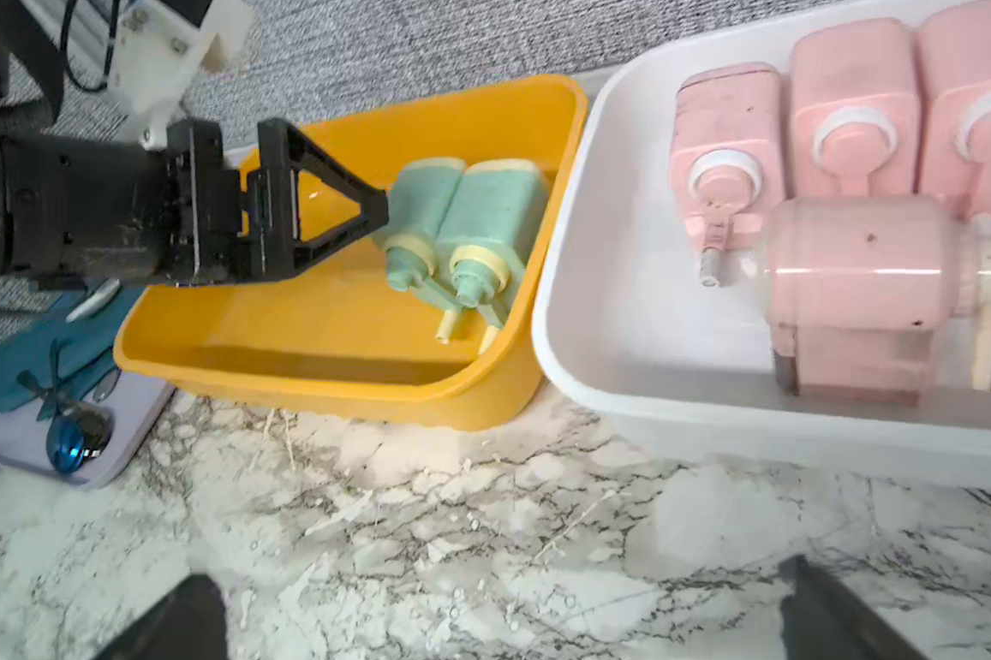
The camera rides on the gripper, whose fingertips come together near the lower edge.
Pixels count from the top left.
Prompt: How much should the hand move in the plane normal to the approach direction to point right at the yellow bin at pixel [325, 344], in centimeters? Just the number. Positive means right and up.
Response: (-14.5, -16.0)

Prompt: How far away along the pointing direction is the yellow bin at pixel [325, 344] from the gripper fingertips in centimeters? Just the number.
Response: 33.1

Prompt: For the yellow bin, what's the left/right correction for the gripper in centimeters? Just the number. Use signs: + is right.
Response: -14.5

